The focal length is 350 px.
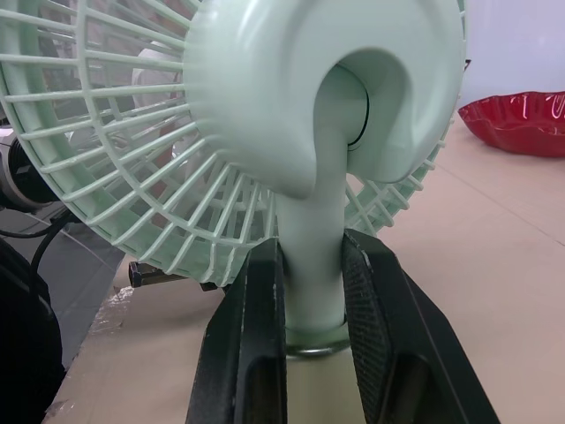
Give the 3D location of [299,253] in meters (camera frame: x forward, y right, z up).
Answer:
(0.086, 0.004, -0.010)

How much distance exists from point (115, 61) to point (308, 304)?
77 millimetres

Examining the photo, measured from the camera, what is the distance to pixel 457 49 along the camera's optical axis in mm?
65

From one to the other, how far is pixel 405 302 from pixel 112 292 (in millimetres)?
235

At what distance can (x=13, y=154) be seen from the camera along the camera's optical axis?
23.9 centimetres

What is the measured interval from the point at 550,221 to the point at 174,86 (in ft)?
0.91

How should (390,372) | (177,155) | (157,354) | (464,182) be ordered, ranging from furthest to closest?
(464,182), (157,354), (177,155), (390,372)

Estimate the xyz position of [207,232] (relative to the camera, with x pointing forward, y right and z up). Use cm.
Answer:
(9.7, -2.2, -0.5)

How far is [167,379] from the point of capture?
17.6 centimetres

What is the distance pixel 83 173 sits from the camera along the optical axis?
3.37 inches

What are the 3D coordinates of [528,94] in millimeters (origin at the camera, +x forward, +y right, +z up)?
(413, 296, 145)

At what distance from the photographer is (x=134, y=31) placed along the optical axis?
0.08 m

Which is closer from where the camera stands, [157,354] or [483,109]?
[157,354]

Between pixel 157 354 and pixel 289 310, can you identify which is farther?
pixel 157 354

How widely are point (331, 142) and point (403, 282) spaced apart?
32 mm

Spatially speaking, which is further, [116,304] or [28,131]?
[116,304]

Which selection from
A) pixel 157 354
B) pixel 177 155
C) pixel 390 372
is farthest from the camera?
pixel 157 354

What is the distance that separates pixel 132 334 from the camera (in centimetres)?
20.7

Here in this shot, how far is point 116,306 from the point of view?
23.3 centimetres

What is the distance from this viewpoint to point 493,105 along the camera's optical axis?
41.9 cm

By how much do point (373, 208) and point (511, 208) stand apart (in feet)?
0.71

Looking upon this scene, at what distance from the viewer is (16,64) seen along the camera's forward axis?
77 millimetres
